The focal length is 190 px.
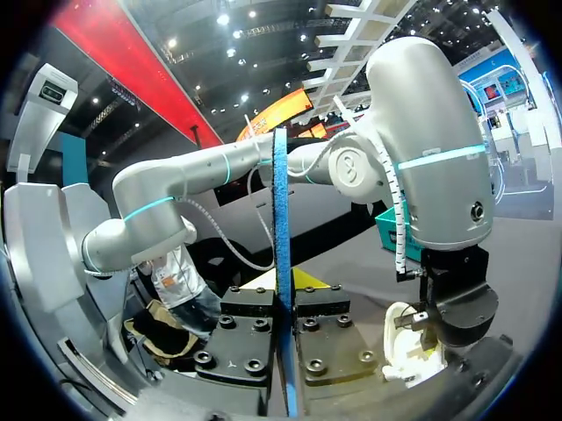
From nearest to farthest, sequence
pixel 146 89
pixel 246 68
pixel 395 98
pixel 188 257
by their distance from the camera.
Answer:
pixel 395 98, pixel 188 257, pixel 146 89, pixel 246 68

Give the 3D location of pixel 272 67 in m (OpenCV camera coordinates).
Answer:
(-0.404, -4.408, 4.977)

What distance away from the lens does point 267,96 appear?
20.111 feet

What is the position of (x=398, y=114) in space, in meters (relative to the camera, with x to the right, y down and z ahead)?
(0.091, -0.071, 0.118)

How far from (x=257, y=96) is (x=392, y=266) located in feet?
22.750

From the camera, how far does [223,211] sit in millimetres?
2541

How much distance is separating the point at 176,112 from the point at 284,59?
3.971 m

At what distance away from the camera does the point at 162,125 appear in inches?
199.08

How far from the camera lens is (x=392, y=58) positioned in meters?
0.098

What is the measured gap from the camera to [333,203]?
8.775 ft

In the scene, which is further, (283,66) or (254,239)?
(283,66)

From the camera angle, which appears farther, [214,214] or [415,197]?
[214,214]

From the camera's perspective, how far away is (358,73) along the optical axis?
610.7 cm

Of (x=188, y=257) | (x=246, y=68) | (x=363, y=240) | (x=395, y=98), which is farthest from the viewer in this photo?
(x=246, y=68)

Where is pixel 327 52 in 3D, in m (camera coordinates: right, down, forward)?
(1.502, -5.232, 4.825)

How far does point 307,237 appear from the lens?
2661 millimetres

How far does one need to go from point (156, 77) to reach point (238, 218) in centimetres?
480.2

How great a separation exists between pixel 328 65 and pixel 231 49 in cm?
349.5

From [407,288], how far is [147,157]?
741.0 cm

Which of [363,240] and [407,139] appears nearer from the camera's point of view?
[407,139]

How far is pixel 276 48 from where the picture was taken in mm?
4254

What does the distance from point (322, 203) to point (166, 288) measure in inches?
87.65

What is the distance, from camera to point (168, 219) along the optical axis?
0.300 m
